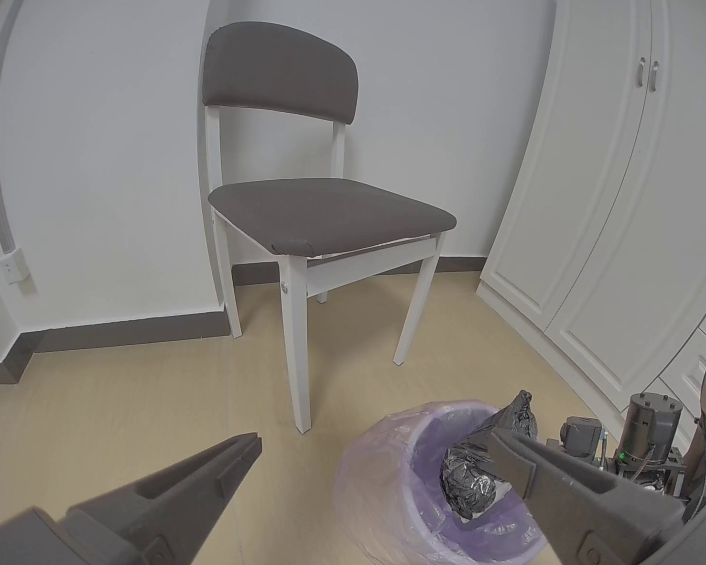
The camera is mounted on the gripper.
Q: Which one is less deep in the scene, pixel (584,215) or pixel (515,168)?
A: pixel (584,215)
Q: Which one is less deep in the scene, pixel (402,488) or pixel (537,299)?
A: pixel (402,488)
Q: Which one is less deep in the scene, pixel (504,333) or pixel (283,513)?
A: pixel (283,513)
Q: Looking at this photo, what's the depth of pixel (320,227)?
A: It's about 30 cm away.
